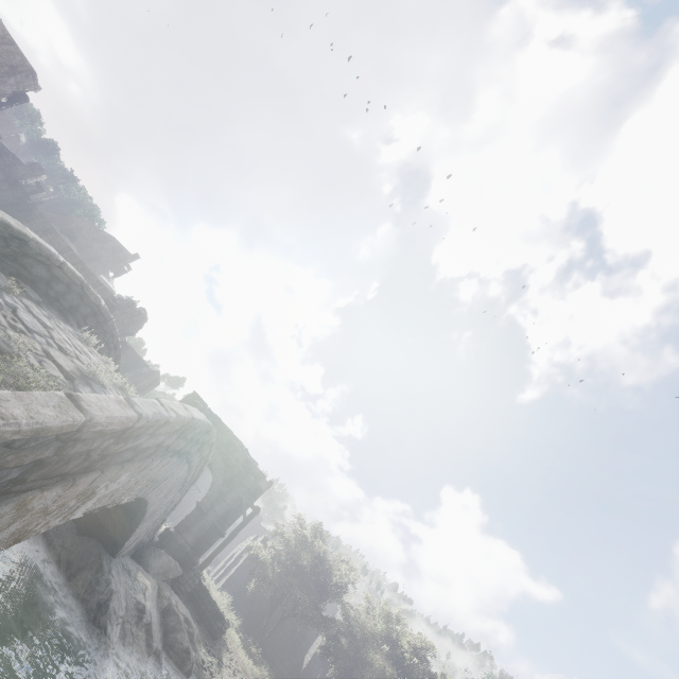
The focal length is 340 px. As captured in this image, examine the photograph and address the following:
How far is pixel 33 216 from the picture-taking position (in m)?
34.7

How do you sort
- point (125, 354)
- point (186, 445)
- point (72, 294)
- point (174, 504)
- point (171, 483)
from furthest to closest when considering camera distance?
point (125, 354) → point (174, 504) → point (171, 483) → point (72, 294) → point (186, 445)

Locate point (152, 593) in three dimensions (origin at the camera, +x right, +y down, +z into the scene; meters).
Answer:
(-5.81, 7.88, 10.53)

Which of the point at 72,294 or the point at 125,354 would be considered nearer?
the point at 72,294

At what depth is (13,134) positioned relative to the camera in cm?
5672

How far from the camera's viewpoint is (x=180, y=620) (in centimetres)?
1191

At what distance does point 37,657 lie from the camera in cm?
700

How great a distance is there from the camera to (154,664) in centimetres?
1005

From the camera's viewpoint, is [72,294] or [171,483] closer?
[72,294]

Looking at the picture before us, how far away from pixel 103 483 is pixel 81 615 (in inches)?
260

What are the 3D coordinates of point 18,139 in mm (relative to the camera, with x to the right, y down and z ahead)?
(-54296, -33834, 57438)

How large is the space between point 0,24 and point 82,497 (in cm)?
4244

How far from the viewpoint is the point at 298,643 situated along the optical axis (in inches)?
1195

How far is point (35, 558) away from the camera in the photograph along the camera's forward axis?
26.1 ft

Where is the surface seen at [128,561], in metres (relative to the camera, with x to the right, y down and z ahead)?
(-6.23, 6.57, 10.04)

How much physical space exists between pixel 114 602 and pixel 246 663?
13710 millimetres

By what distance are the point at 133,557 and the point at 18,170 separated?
4201cm

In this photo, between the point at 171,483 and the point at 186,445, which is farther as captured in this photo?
the point at 171,483

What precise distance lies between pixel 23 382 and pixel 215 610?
18.5 meters

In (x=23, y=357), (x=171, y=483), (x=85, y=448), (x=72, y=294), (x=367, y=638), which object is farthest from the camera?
(x=367, y=638)

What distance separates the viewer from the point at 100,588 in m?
8.16

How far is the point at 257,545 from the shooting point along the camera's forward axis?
27719 millimetres

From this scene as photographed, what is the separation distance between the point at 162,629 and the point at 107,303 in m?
21.6
